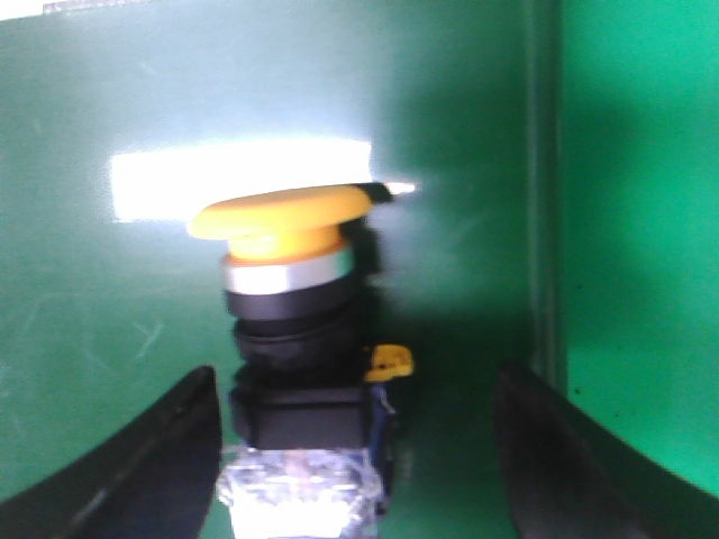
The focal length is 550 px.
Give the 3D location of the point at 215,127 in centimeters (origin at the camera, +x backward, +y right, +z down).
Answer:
(-14.2, -3.6, -3.3)

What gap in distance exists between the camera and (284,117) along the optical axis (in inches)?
5.48

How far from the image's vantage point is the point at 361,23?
13.3cm

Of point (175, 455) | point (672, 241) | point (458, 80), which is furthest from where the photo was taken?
point (672, 241)

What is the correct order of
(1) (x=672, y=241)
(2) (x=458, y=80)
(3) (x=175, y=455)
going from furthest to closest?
(1) (x=672, y=241), (2) (x=458, y=80), (3) (x=175, y=455)

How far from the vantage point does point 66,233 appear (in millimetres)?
153

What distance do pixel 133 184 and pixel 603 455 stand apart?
0.126 meters

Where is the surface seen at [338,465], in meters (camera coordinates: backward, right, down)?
(-0.115, -0.004, 0.043)

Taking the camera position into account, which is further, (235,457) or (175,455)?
(235,457)

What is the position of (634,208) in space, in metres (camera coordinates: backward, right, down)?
(-0.154, 0.077, -0.013)

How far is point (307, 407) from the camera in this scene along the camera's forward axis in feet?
0.372

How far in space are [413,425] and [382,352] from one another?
0.98 inches

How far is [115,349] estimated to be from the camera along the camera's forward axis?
0.158 m

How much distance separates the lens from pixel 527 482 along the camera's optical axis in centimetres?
9.8

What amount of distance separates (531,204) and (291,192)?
2.30 inches

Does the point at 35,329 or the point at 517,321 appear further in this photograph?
the point at 35,329

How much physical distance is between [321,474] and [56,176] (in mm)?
106

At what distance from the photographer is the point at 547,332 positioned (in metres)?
0.142

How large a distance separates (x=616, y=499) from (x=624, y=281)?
0.336ft

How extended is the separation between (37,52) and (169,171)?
4.6 cm

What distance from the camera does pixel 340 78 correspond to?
5.34 inches

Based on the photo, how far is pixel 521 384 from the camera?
10.2 cm
